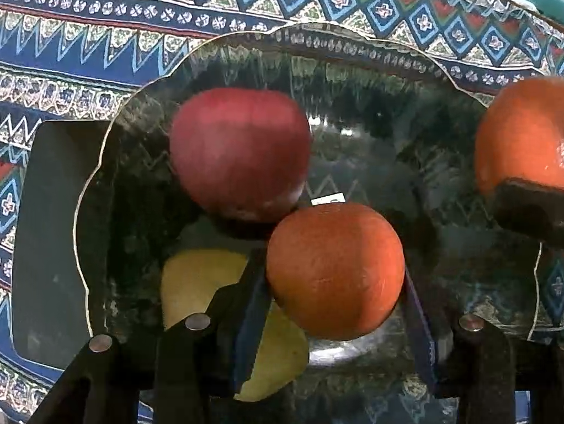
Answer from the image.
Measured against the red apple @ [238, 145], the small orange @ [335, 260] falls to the right in the image.
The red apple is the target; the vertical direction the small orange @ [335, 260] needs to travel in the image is up.
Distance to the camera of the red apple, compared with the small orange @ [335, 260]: farther.
